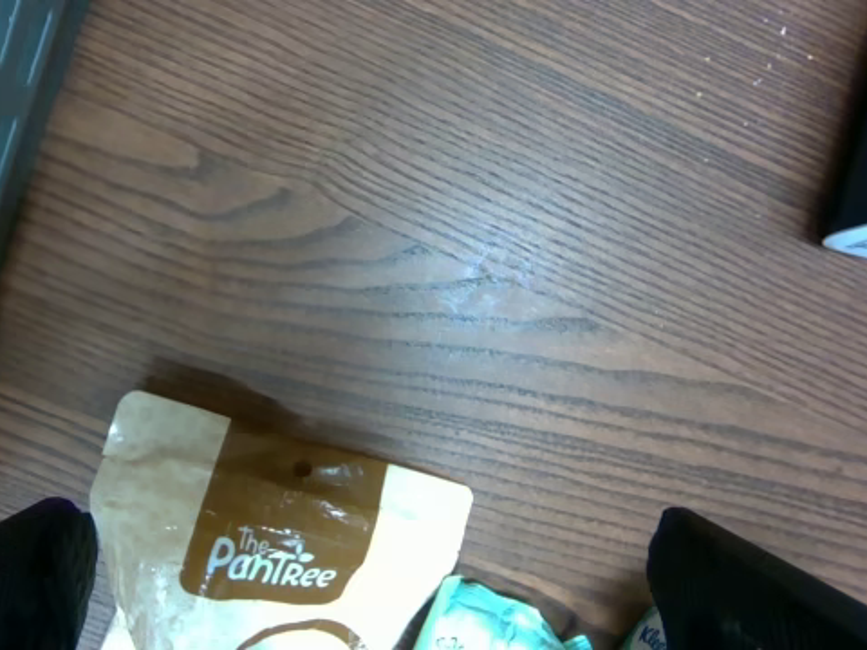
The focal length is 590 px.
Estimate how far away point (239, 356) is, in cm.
25.2
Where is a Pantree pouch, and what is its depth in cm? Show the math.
Position in the image: (280, 540)
Opposite edges: (91, 506), (424, 602)
Apparent size = √((424 − 91)² + (602 − 506)²) = 347 px
Real size ≈ 14.3 cm
Distance from the camera = focal length × real size ÷ apparent size = 590 × 14.3 ÷ 347 = 24.3 cm
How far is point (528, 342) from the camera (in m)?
0.259
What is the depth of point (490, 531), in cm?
26.7
